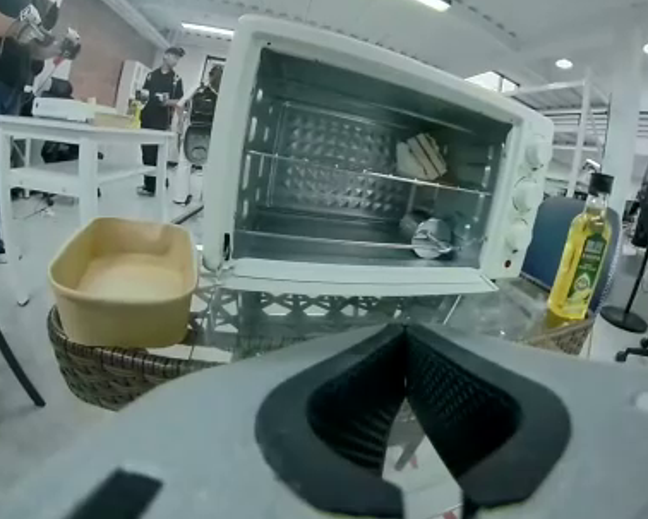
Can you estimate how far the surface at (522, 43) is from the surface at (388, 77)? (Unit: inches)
151.3 in
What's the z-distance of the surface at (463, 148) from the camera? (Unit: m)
0.348 m
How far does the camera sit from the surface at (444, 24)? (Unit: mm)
2257 mm
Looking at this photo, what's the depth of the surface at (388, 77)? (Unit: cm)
21.4 cm
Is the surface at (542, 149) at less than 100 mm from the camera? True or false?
false
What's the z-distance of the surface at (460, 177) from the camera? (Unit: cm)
35.9 cm
